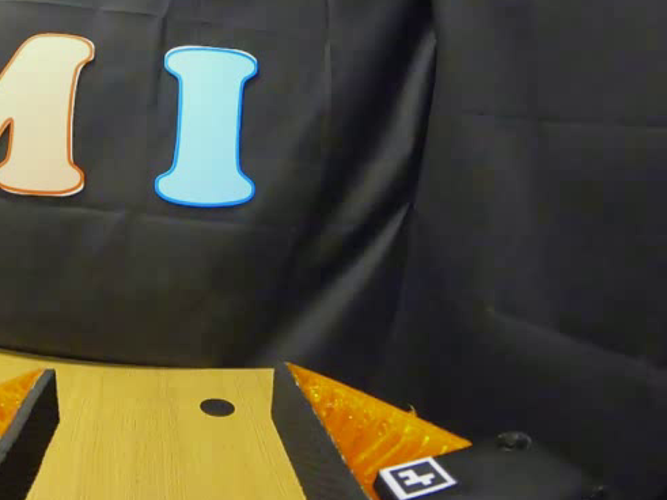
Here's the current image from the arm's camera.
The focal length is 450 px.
Q: How much more depth does the point at (10, 280) have than the point at (23, 64) in centimeters? Digits only.
A: 8.7
Q: What distance is the point at (254, 231) from the camera at in centimeters? Digits only.
A: 77.8
Q: Which is the more faraway one, the point at (480, 326) or the point at (74, 363)?
A: point at (480, 326)
Q: distance from camera to the point at (264, 135) in centimeters? Digits only.
A: 74.4
Q: Distance of the point at (296, 159) from the lens in centimeters? Digits only.
A: 78.0
Q: I need the actual distance from the point at (10, 280) to the point at (23, 64), not the on-screen one. Give it in centimeters. Digits only.
A: 43.0
